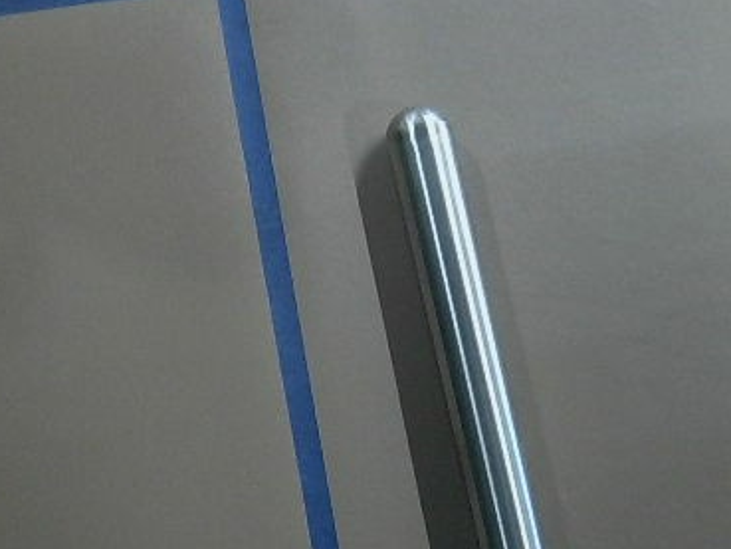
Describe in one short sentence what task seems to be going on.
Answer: The camera seems to be viewing a shiny metal rod, perhaps in order to pick it up.
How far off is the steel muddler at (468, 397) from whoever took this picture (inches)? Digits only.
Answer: 12.9
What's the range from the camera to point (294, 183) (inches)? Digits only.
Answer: 13.3
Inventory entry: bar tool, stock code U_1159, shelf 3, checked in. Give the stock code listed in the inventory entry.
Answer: U_1159
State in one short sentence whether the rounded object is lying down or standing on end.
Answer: It appears to be lying down on its side.
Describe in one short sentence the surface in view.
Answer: It is a plain grey surface marked with strips of blue tape.
